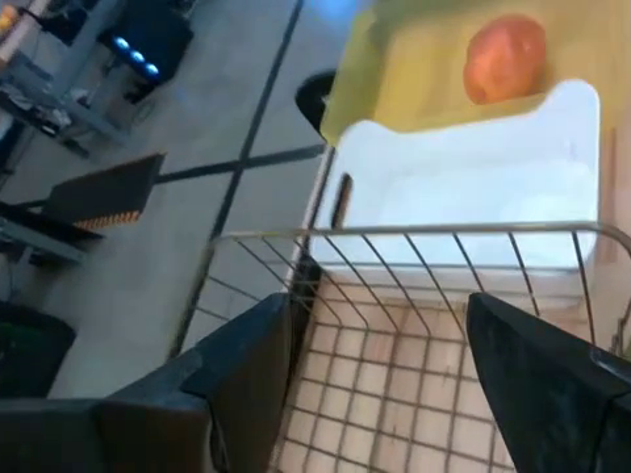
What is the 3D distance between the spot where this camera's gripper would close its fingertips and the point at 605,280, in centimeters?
24.1

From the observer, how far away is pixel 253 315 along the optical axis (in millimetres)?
91

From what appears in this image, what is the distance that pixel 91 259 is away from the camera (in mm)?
2672

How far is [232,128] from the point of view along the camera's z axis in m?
2.43

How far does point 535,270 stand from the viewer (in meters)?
0.23

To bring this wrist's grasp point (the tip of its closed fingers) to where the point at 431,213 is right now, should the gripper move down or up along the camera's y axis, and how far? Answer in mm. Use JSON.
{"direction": "up", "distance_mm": 40}

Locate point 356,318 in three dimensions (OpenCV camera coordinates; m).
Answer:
(0.037, 0.072, 0.373)

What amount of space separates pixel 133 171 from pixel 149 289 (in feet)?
3.61

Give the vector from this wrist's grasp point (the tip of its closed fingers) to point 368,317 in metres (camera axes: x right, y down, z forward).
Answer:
(0.030, 0.050, 0.258)

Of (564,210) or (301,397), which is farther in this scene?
(301,397)

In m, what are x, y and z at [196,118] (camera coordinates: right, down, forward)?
(-0.750, -0.745, 2.747)

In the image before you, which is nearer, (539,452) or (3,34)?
(539,452)

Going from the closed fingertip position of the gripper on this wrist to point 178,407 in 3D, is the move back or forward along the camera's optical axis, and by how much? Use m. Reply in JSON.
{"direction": "back", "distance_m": 0.055}

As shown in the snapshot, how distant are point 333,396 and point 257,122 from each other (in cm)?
210.3

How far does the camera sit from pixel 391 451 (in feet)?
1.00

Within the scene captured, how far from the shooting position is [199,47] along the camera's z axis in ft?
10.70

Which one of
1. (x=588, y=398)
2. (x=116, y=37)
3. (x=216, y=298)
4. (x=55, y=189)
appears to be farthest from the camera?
(x=55, y=189)

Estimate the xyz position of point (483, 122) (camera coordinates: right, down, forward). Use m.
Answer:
(0.129, -0.088, 0.321)

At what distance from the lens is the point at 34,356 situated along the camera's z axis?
7.214ft

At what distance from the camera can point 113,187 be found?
299.1 cm

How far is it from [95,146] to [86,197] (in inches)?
24.27

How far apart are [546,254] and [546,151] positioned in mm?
84

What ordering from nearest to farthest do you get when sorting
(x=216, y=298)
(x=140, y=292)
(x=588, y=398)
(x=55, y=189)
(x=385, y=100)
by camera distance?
(x=588, y=398)
(x=385, y=100)
(x=216, y=298)
(x=140, y=292)
(x=55, y=189)

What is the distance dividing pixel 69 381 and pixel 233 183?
130.8 centimetres

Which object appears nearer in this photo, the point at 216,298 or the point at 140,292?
the point at 216,298

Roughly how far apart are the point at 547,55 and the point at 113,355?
2.21 m

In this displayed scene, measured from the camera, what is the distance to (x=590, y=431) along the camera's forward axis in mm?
59
